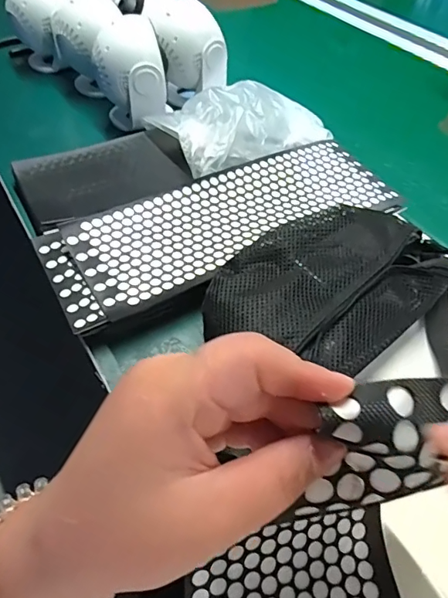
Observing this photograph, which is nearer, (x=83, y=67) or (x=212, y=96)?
(x=212, y=96)

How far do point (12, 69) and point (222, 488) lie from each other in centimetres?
84.6

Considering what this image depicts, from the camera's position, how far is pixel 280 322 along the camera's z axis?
37.1cm

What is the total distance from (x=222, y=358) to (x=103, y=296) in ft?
0.97

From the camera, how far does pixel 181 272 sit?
440 mm

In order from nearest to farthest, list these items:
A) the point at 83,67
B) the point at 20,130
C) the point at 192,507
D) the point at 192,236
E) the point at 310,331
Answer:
the point at 192,507 < the point at 310,331 < the point at 192,236 < the point at 20,130 < the point at 83,67

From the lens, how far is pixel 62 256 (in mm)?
455

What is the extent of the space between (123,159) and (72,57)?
0.27 meters

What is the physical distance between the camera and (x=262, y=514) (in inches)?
5.69

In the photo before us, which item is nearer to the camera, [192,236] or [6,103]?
[192,236]

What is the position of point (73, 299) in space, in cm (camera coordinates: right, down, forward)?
(-13.8, 0.0, 42.3)

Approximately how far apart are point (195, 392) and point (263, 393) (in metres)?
0.03

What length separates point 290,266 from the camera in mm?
414

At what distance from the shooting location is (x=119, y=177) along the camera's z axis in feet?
1.84

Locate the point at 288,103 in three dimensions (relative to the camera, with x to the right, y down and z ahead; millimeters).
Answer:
(82, -248, 582)

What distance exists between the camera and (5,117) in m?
0.67

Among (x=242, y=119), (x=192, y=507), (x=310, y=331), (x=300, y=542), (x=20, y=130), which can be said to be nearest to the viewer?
(x=192, y=507)

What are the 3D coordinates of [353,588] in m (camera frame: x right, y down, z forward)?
(0.082, 0.183, 0.291)

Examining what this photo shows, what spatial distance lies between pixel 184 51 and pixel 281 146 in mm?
216

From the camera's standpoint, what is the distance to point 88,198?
0.53 m

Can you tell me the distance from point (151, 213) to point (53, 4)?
0.47 metres

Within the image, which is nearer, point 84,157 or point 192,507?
point 192,507

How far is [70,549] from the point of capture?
14.3 cm
